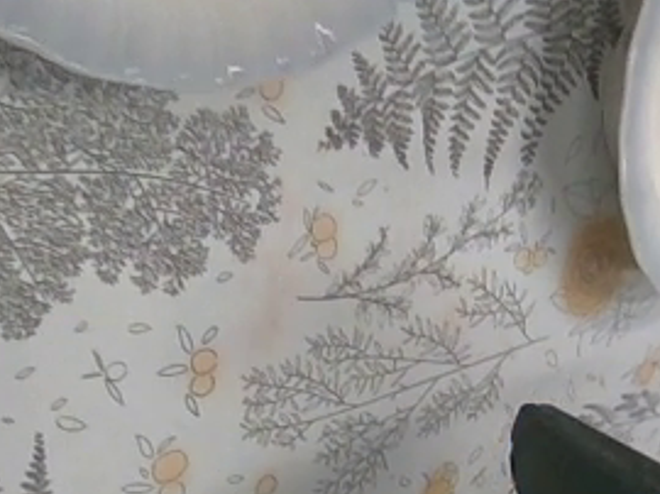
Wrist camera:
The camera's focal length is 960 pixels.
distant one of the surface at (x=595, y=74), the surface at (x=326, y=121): the surface at (x=595, y=74)
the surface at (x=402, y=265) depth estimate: 0.354 m
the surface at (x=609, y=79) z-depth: 0.404 m
